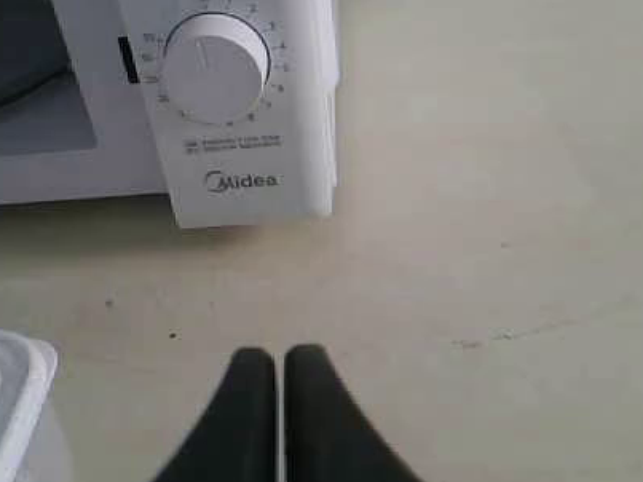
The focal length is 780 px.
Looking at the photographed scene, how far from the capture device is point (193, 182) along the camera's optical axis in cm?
38.8

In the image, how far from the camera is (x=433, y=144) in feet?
1.589

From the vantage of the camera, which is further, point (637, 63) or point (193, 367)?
point (637, 63)

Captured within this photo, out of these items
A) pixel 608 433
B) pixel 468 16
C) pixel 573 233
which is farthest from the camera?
pixel 468 16

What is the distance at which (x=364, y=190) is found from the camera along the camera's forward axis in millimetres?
455

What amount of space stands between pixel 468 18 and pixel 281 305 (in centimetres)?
33.9

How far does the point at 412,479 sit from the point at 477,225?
1.140 ft

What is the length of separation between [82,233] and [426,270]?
197 mm

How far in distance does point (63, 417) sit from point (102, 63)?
16.5cm

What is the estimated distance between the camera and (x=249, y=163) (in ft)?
1.241

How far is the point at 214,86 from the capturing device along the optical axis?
33.5 cm

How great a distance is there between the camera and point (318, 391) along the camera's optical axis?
101mm

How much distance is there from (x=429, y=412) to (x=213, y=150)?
0.155 m

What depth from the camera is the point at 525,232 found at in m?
0.414

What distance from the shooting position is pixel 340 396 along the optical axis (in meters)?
0.101

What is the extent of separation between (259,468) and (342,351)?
27.9cm

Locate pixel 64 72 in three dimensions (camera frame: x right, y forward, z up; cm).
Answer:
(-16.4, 48.9, 10.7)

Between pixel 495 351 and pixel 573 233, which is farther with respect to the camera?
pixel 573 233

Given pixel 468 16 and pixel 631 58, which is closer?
pixel 631 58

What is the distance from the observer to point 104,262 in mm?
425

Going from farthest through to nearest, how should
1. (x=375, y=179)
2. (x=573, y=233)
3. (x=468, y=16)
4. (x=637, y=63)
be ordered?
(x=468, y=16), (x=637, y=63), (x=375, y=179), (x=573, y=233)

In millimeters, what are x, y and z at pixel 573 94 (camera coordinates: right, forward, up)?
(162, 513, 94)

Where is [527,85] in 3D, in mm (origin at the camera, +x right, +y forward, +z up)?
(137, 529, 104)
